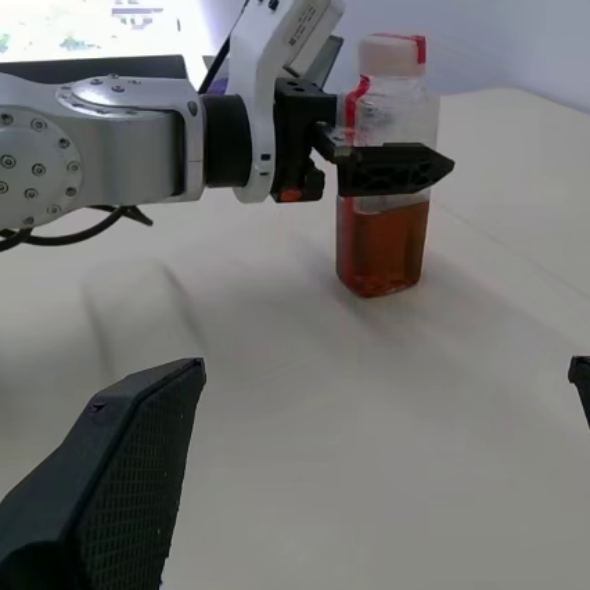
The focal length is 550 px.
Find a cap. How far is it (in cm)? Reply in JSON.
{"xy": [388, 54], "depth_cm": 29.7}
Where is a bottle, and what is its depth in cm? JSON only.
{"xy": [382, 230], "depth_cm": 35.1}
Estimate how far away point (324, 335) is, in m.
0.360
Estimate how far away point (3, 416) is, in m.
0.304
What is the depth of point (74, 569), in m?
0.057
